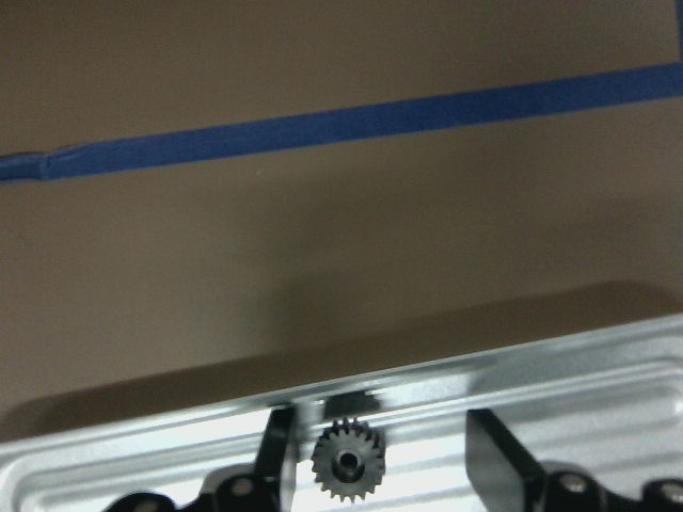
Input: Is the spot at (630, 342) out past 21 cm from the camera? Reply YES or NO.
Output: NO
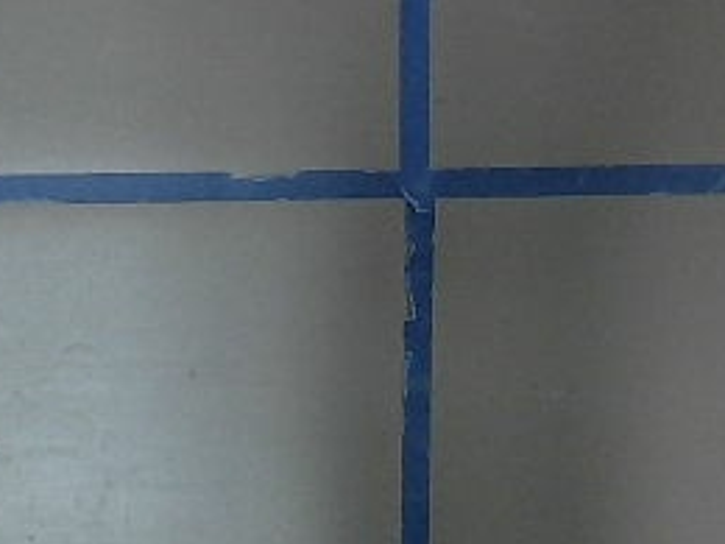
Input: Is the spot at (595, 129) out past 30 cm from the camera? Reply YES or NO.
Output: YES
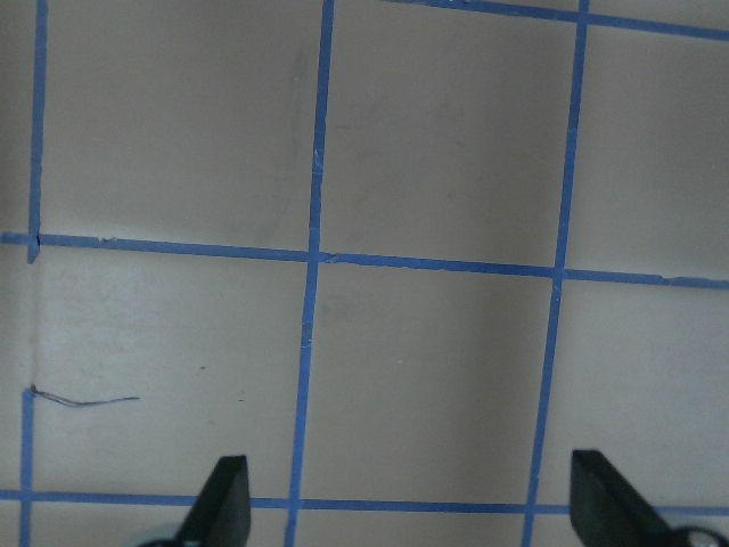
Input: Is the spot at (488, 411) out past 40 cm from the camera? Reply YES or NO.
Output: YES
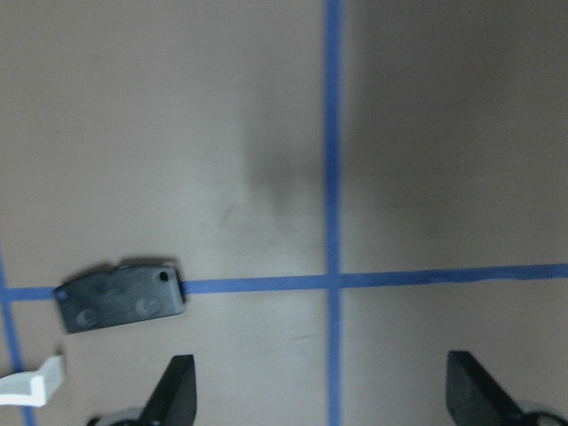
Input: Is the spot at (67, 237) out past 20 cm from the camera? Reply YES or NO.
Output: YES
